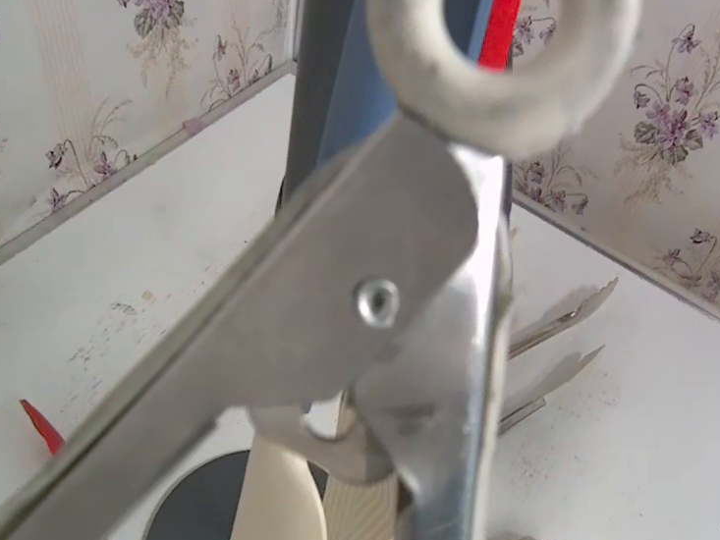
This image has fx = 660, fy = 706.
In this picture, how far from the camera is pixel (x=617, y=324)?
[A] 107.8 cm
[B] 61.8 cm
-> B
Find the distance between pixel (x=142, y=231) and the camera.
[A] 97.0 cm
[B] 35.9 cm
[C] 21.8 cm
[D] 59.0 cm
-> D
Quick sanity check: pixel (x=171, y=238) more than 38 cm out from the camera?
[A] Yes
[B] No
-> A
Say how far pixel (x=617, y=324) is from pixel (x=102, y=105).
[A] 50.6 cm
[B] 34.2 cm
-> A
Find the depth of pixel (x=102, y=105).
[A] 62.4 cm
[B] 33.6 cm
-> A
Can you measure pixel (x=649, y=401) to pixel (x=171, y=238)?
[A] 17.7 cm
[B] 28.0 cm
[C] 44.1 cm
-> C
